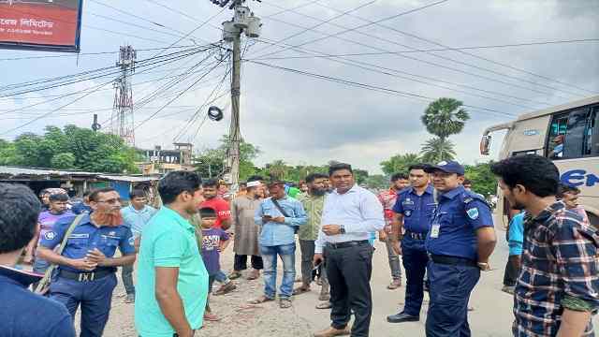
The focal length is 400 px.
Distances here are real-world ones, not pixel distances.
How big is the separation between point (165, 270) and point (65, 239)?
5.02ft

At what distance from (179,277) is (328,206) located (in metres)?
2.36

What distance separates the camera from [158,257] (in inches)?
81.9

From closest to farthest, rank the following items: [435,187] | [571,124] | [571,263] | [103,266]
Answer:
[571,263]
[103,266]
[435,187]
[571,124]

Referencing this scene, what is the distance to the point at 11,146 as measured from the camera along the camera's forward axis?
3919 cm

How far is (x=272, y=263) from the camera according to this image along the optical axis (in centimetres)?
562

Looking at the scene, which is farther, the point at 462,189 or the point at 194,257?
the point at 462,189

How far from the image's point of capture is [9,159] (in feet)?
112

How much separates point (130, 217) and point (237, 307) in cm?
199

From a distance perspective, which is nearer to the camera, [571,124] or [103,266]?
[103,266]

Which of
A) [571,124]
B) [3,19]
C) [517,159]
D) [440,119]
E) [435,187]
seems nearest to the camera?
[517,159]

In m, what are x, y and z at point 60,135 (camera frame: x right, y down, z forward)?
(-20.39, -2.83, 33.69)

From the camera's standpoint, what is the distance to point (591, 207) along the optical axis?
7.28m

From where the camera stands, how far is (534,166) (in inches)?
77.4

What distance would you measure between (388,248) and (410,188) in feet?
6.76

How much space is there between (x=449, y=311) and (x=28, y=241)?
2.93 metres

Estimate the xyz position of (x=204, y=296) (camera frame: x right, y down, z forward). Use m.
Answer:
(-0.57, 0.76, 2.36)

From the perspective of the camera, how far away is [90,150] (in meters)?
34.2

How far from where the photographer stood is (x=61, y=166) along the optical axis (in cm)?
3077

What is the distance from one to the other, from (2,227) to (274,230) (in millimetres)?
4434

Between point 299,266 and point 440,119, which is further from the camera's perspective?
point 440,119

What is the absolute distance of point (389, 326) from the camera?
460cm

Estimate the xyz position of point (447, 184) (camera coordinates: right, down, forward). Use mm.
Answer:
(1323, 146, 3523)
